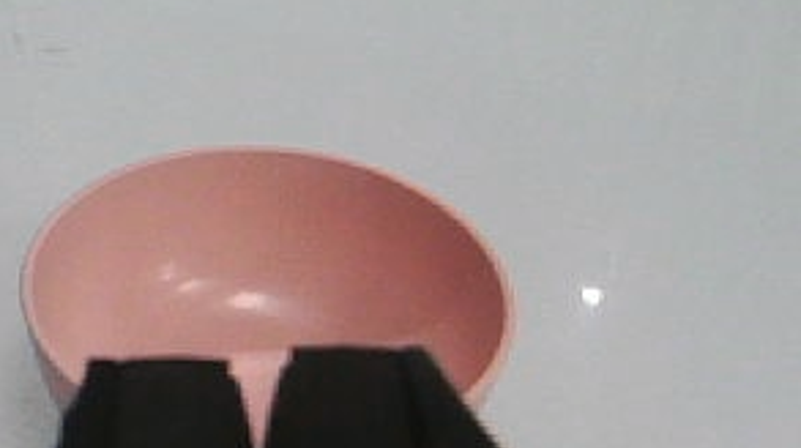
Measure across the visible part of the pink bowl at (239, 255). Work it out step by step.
Physical span ≈ 13.5 cm
Edges: (23, 295), (509, 295)
Apparent span = 509 − 23 = 486 px
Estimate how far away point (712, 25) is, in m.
0.661
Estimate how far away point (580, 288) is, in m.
0.471
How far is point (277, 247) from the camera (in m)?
0.421
